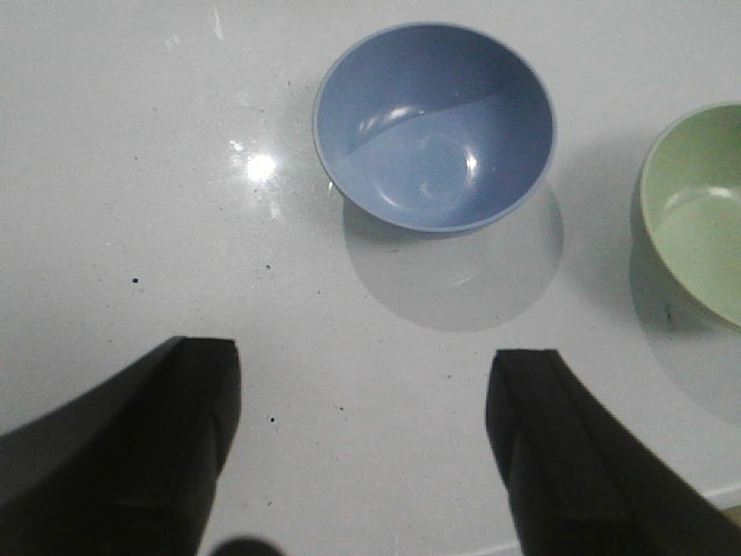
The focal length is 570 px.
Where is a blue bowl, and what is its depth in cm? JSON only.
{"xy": [433, 118], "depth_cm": 36.9}
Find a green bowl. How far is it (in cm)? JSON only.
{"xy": [690, 176], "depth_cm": 34.4}
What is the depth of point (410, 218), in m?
0.352
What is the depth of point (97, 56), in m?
0.396
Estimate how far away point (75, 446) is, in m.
0.074
